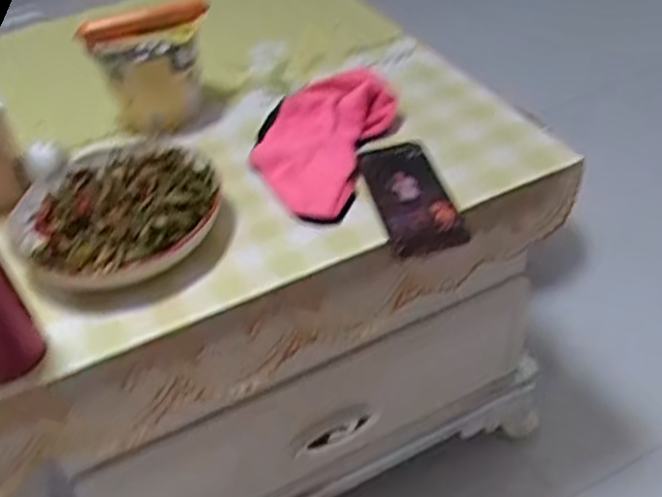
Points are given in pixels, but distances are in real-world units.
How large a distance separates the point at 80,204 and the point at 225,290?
0.660 feet

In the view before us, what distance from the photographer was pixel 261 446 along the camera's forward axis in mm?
829

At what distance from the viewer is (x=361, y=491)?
969 mm

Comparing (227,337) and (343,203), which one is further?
(343,203)

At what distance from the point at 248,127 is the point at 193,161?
121 millimetres

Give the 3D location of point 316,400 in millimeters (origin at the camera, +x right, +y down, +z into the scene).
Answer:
(-17, 175, 816)

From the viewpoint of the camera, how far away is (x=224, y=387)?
0.670 metres

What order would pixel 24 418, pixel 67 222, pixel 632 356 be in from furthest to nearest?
pixel 632 356 → pixel 67 222 → pixel 24 418

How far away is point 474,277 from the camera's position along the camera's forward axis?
81.4cm

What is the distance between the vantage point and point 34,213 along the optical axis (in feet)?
2.403

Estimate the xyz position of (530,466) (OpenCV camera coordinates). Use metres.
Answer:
(0.290, 0.316, 1.024)

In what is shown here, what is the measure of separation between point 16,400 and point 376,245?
349 mm

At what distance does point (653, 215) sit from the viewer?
46.58 inches

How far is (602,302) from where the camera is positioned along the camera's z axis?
1303mm

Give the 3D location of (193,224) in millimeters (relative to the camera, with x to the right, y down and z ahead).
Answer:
(-130, -22, 666)

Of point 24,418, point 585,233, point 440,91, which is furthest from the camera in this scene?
point 585,233

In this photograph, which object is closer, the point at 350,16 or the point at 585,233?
the point at 350,16

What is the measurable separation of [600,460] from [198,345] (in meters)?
0.700

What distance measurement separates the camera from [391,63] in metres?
0.934

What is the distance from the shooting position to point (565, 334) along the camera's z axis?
4.489 ft

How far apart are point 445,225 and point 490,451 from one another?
0.475m

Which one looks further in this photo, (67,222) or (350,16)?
(350,16)

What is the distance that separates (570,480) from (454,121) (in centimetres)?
54.9
